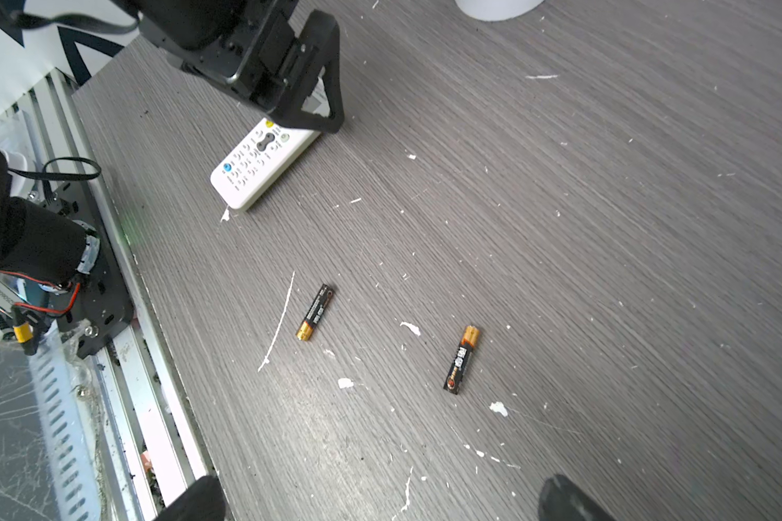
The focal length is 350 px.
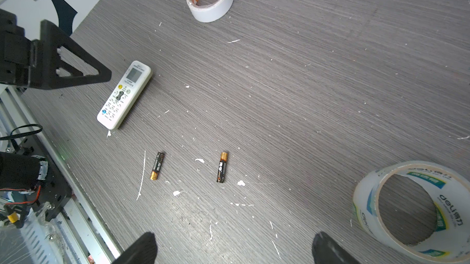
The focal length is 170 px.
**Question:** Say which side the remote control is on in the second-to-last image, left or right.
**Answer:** left

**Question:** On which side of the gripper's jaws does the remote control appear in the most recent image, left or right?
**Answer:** left

